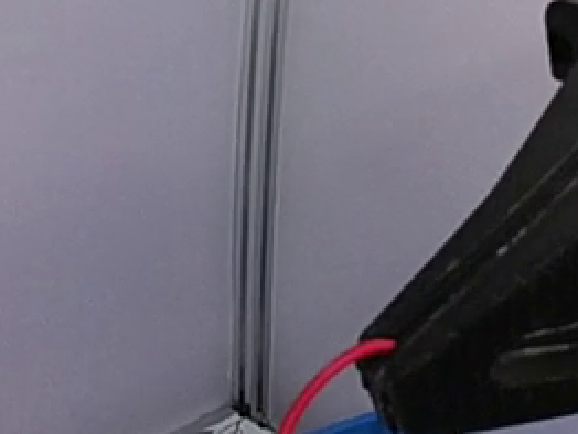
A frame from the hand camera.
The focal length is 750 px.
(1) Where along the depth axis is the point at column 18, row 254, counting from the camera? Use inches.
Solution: 23.2 inches.
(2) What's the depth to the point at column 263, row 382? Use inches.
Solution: 32.8 inches.
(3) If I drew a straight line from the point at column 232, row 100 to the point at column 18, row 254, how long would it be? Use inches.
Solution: 10.4 inches.
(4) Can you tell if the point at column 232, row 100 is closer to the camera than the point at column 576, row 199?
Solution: Nope.
